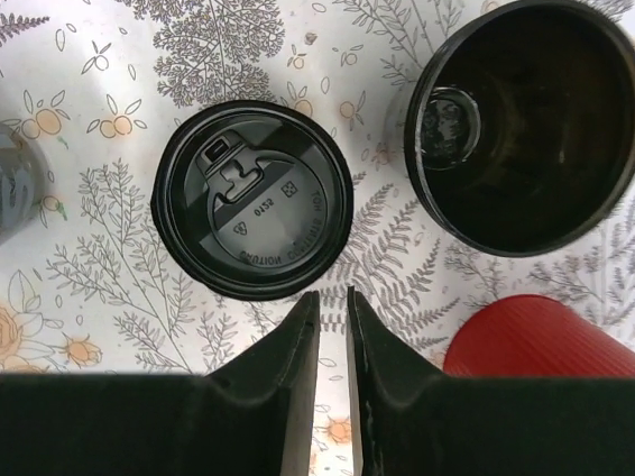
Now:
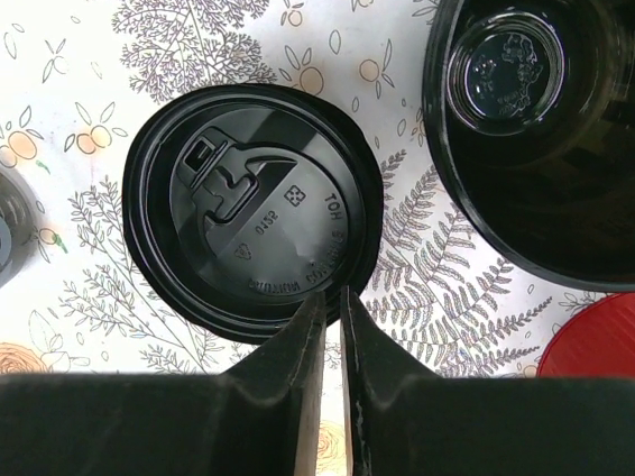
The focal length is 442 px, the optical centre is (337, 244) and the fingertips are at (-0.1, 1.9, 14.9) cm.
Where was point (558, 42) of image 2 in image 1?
[477, 112]
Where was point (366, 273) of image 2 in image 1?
[331, 261]
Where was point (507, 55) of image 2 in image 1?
[443, 115]
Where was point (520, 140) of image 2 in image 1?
[448, 174]
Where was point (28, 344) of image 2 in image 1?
[3, 302]
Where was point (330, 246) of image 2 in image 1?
[309, 230]
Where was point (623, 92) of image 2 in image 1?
[514, 151]
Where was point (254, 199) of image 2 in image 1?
[257, 188]
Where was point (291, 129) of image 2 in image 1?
[294, 140]
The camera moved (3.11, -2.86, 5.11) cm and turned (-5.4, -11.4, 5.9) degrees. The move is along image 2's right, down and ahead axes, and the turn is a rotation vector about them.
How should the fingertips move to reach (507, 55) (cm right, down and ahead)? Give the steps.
Match in image 1: (443, 115)
Lens distortion: small
With the camera's turn undone = (443, 115) rotated by (5.4, 11.4, -5.9) degrees = (530, 41)
Shift in x = 530 - 507 = 23 px
Pixels from centre = 530 - 337 = 193 px
Depth = (focal length * move right - pixels from centre * move ahead) / shift = (442 * 3.11 - 193 * 5.11) / 23 = (1374.62 - 986.23) / 23 = 388.39 / 23 = 16.9 cm
Right of the camera = (x - centre x) * depth / focal length = (507 - 337) * 16.9 / 442 = 6.5 cm
Down from the camera = (y - centre y) * depth / focal length = (55 - 244) * 16.9 / 442 = -7.2 cm
From the fingertips = (right, down, depth) - fingertips = (6.5, -7.2, 16.9) - (-0.1, 1.9, 14.9) = (6.6, -9.1, 2.0) cm
Between the fingers? no
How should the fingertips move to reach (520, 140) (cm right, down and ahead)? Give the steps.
Match in image 1: (448, 174)
Lens distortion: small
With the camera's turn undone = (448, 174) rotated by (5.4, 11.4, -5.9) degrees = (540, 107)
Shift in y = 107 - 140 = -33 px
Pixels from centre = 107 - 244 = -137 px
Depth = (focal length * move down - pixels from centre * move ahead) / shift = (442 * (-2.86) - (-137) * 5.11) / (-33) = (-1264.12 - (-700.07)) / (-33) = -564.05 / (-33) = 17.1 cm
Right of the camera = (x - centre x) * depth / focal length = (520 - 337) * 17.1 / 442 = 7.1 cm
Down from the camera = (y - centre y) * depth / focal length = (140 - 244) * 17.1 / 442 = -4.0 cm
From the fingertips = (right, down, depth) - fingertips = (7.1, -4.0, 17.1) - (-0.1, 1.9, 14.9) = (7.2, -5.9, 2.2) cm
Between the fingers? no
